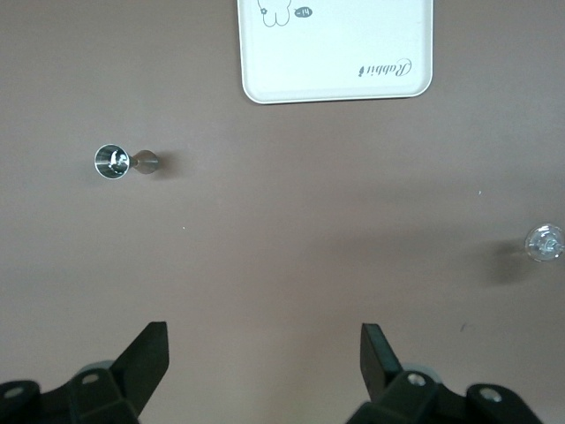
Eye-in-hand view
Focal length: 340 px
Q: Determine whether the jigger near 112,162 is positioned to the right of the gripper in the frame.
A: no
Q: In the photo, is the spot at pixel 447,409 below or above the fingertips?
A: below
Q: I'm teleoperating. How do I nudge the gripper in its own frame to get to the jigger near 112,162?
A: left 23.0cm, then up 10.8cm, then forward 31.8cm
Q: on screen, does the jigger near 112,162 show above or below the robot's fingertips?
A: above
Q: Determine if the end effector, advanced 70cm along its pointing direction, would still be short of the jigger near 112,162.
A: no
